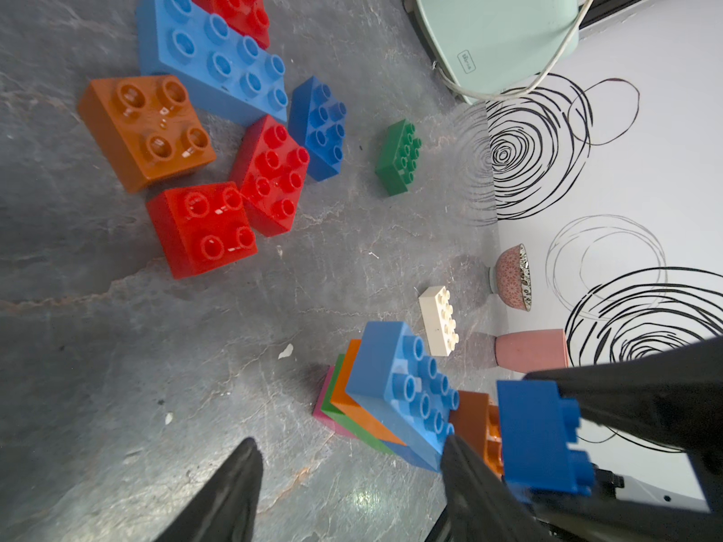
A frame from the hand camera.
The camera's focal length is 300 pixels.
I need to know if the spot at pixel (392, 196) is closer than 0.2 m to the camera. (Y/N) N
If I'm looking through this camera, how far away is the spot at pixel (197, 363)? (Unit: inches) 5.1
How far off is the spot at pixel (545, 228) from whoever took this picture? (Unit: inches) 27.6
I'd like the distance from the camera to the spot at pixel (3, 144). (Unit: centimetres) 8.9
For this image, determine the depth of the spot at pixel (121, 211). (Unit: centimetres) 11.2
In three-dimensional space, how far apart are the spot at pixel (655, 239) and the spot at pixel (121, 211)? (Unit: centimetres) 81.0
